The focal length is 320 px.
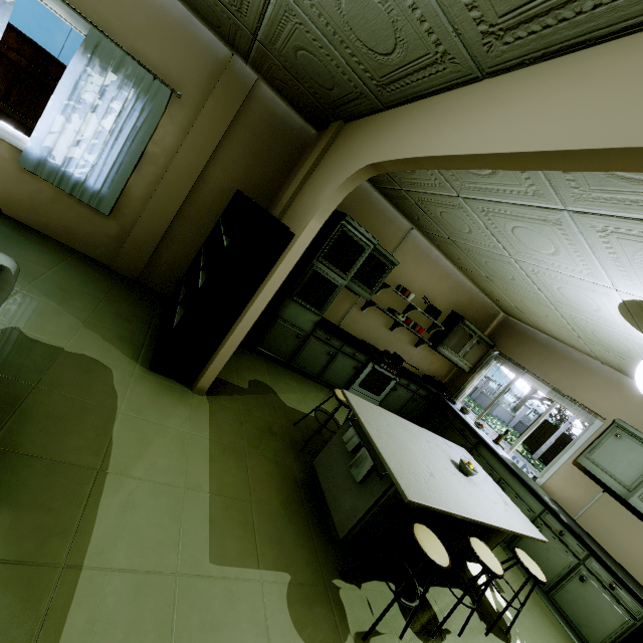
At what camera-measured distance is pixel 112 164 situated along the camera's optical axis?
3523 millimetres

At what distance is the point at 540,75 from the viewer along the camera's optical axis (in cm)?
125

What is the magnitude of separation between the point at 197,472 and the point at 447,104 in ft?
8.89

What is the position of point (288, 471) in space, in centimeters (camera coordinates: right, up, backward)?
(-29, -131, -281)

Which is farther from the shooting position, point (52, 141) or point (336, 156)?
point (52, 141)

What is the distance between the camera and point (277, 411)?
11.7 feet

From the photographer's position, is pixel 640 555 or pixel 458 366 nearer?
pixel 640 555

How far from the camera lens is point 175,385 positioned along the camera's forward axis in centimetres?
283

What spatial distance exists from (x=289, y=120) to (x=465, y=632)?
5.28 metres

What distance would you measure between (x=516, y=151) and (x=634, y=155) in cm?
37

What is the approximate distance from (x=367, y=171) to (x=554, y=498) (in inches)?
200

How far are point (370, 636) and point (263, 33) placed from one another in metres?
4.38

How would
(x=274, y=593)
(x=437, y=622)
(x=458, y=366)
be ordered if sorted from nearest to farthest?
(x=274, y=593) < (x=437, y=622) < (x=458, y=366)

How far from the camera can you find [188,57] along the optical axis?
133 inches

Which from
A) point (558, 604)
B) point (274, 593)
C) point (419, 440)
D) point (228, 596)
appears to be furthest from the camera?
point (558, 604)

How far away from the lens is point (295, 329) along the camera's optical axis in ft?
14.9

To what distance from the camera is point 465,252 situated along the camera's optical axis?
4.30 meters

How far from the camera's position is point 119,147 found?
11.4 feet

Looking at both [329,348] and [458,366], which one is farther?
[458,366]

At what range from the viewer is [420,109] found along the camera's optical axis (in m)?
1.96

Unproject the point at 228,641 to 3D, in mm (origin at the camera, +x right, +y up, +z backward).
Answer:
(-435, -1497, -1504)

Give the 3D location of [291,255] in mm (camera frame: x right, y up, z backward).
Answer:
(-244, 541, -2643)

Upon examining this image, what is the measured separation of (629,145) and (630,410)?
5.06 metres
